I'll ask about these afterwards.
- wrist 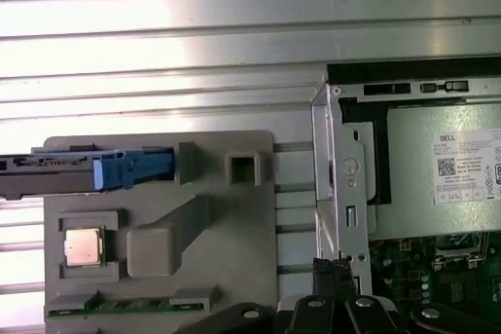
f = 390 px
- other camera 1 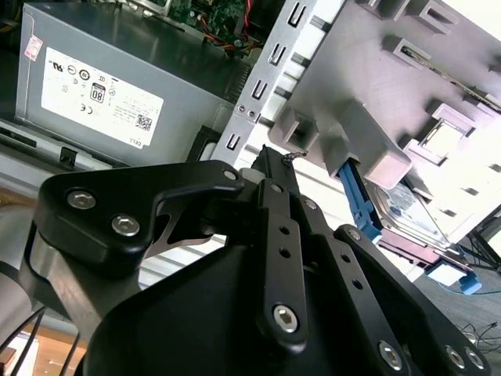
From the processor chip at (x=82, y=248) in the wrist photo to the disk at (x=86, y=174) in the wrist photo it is 173mm.
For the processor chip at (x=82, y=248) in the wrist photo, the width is 33mm.
